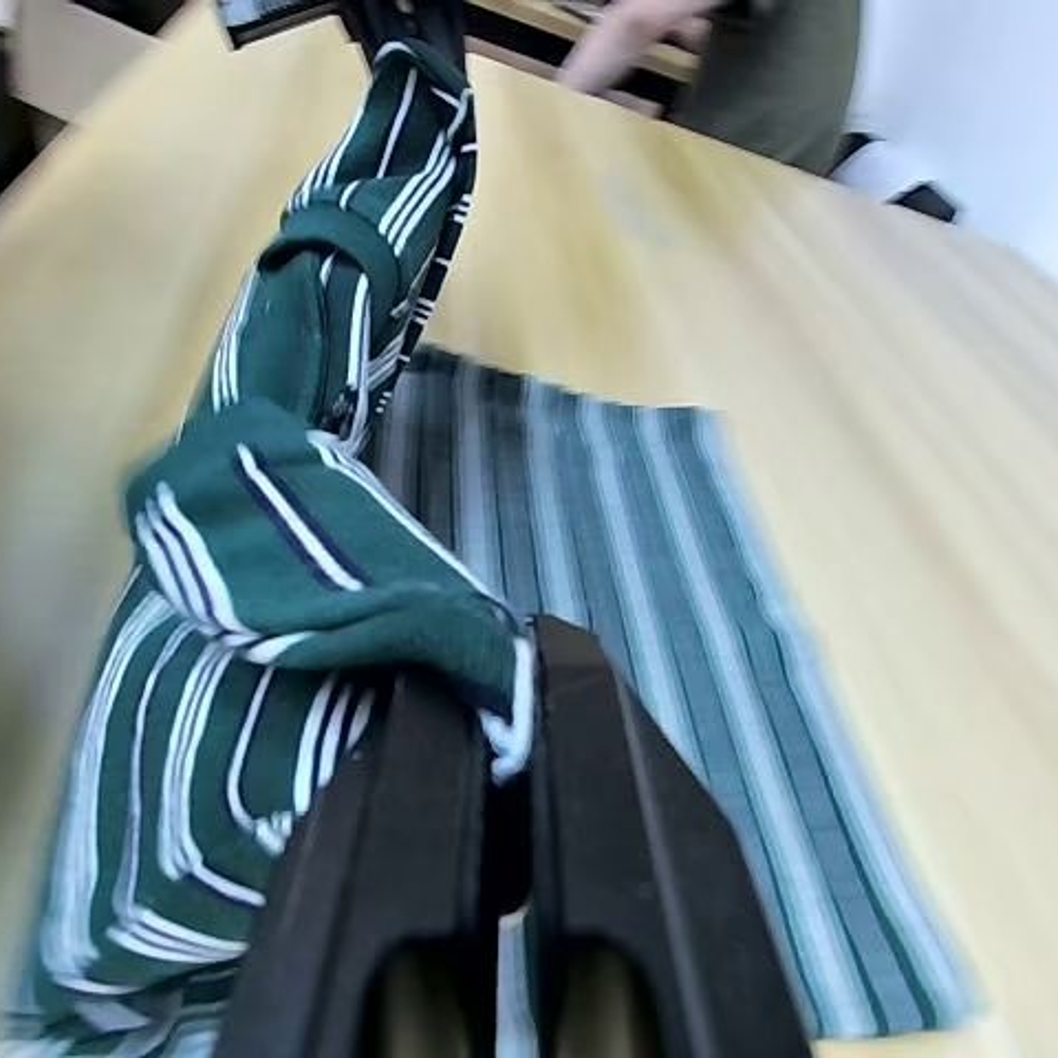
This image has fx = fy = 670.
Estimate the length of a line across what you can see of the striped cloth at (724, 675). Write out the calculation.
Actual size: about 32.8 cm
Edges: (485, 369), (967, 985)
Size in pixels = sqrt((967 - 485)^2 + (985 - 369)^2) = 782 px
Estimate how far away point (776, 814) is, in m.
0.24
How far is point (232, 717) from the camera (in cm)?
8.7
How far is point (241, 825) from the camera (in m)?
0.08
